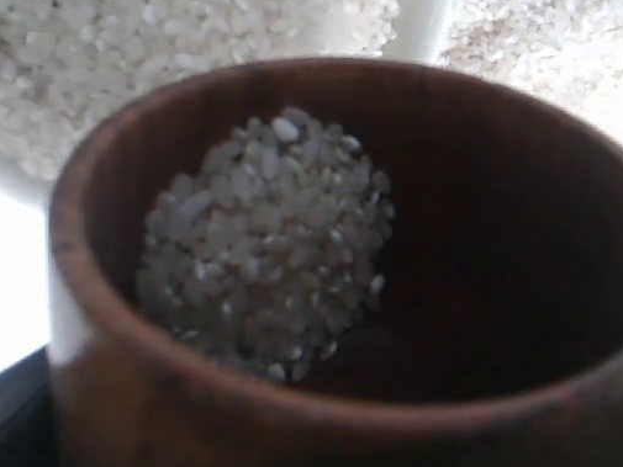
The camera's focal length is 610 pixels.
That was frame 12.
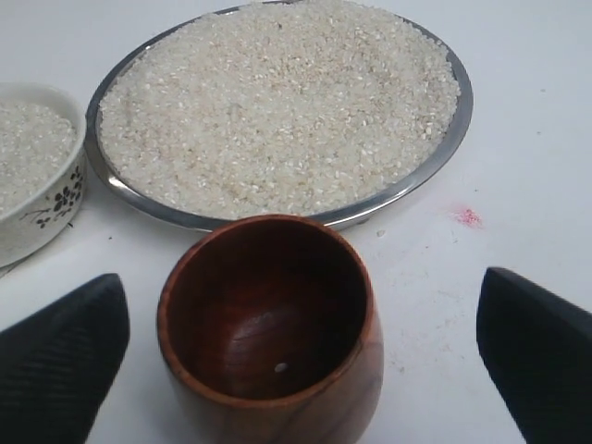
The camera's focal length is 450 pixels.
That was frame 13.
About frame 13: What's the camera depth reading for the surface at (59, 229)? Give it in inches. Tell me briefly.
Roughly 9.8 inches.
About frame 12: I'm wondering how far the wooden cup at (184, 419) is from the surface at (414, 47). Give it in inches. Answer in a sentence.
They're about 5.1 inches apart.
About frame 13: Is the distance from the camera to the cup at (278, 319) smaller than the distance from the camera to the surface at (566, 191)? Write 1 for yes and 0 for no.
1
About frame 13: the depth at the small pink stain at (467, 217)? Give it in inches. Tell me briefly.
Somewhere near 9.9 inches.
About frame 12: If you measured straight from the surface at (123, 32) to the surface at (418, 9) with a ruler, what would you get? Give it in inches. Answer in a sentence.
The distance is about 3.0 inches.
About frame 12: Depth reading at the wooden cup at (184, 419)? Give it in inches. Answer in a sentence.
It's 2.3 inches away.
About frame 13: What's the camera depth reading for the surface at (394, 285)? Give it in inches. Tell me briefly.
Close to 8.9 inches.
